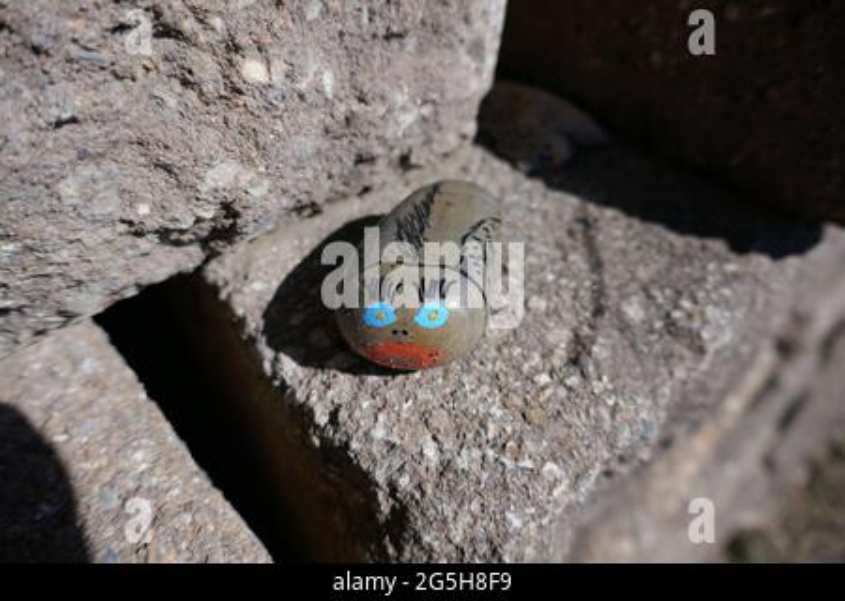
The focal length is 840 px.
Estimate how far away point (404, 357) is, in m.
0.230
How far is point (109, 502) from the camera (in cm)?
22.8
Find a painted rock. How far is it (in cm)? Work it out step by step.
Pixel: (423, 280)
Edges: (385, 365), (470, 183)
Span in the image = √((470 − 385)² + (365 − 183)²) = 201 px
Physical span ≈ 5.5 cm
Distance from the camera = focal length × physical span ÷ span in the image = 840 × 5.5 ÷ 201 = 23.0 cm
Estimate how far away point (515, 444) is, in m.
0.234
